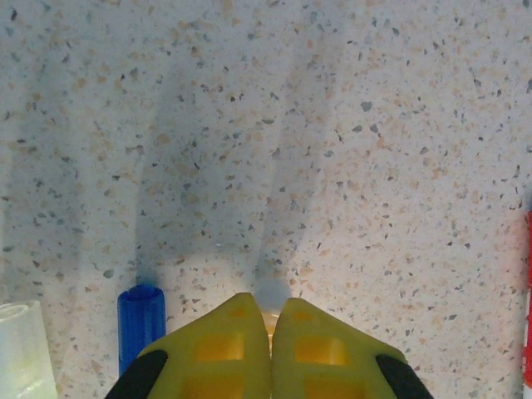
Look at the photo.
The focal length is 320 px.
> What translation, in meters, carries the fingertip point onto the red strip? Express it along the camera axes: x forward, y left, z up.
(0.049, -0.114, -0.010)
